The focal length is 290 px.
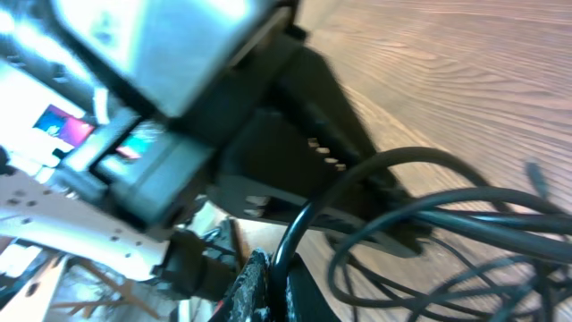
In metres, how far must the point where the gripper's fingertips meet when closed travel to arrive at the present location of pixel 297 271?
0.02

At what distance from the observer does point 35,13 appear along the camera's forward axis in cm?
9.1

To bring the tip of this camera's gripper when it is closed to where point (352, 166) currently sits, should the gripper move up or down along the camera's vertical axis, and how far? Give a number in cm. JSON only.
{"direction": "up", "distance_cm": 3.2}

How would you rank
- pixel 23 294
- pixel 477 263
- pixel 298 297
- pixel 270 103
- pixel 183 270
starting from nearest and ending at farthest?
pixel 298 297 → pixel 270 103 → pixel 477 263 → pixel 183 270 → pixel 23 294

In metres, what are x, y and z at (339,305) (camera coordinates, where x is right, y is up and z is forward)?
(0.070, -0.183, 0.363)

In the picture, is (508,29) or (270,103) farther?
(508,29)

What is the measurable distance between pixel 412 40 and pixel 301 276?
58.5 cm

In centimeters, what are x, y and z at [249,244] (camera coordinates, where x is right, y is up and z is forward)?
(-6.3, -15.7, 53.7)

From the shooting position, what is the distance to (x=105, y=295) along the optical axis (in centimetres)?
279.5

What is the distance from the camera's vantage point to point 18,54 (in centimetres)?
9.9

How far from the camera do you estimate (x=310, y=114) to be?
8.7 centimetres

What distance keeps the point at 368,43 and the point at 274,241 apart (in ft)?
1.53

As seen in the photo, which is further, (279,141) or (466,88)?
(466,88)

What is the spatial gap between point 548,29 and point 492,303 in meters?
0.36

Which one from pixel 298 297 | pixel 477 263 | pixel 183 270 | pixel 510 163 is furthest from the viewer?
pixel 183 270

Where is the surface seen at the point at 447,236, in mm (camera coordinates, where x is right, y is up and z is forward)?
(184, -87, 324)

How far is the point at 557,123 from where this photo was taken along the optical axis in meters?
0.31

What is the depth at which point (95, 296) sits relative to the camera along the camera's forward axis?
9.019 feet

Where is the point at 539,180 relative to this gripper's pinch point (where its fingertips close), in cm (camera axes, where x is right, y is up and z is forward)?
(26.1, 1.4, 19.9)

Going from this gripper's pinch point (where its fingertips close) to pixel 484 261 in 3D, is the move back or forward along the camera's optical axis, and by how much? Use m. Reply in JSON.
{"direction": "forward", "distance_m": 0.193}

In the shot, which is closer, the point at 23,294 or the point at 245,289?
the point at 245,289

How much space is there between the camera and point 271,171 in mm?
80

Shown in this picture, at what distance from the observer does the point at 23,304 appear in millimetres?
1427

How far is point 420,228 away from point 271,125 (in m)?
0.06

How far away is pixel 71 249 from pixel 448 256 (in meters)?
0.42

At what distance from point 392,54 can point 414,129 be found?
205mm

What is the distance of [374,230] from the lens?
9.4 cm
